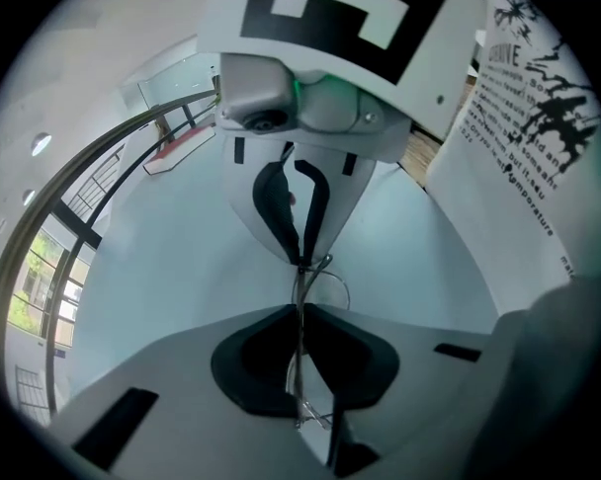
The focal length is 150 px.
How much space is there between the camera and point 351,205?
11.1 centimetres

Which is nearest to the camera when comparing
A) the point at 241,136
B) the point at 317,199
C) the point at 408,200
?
the point at 241,136

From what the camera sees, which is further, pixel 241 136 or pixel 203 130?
pixel 203 130

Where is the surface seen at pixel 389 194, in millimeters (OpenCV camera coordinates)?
(140, -71, 207)

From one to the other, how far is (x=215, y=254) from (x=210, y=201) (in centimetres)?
11.9

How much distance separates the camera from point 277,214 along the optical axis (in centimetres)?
12.4

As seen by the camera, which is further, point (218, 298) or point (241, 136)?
point (218, 298)

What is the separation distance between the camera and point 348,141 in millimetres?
82

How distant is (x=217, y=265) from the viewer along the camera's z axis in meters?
0.168

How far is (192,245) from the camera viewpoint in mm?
189

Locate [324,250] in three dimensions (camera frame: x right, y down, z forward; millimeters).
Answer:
(22, 9, 133)

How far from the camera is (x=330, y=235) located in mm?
125

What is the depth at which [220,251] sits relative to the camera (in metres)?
0.179

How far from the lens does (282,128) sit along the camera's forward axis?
0.073 metres

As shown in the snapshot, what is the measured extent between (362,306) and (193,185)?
0.386m

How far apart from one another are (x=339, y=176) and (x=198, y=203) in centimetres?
26.1

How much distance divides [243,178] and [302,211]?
0.358 feet

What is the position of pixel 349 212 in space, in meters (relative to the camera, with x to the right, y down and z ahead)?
(0.039, -0.022, 0.114)

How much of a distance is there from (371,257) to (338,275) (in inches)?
1.69

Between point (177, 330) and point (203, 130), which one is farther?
point (203, 130)

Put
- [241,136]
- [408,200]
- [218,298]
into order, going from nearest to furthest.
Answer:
[241,136] < [218,298] < [408,200]

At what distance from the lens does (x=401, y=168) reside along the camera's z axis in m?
0.245

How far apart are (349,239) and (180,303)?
21.7 cm
